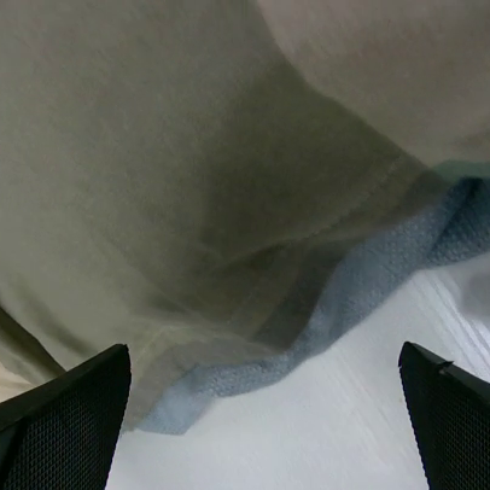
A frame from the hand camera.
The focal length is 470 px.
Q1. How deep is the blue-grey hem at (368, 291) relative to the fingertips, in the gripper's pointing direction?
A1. 18 mm

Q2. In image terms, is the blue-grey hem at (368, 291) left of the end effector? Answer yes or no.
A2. No

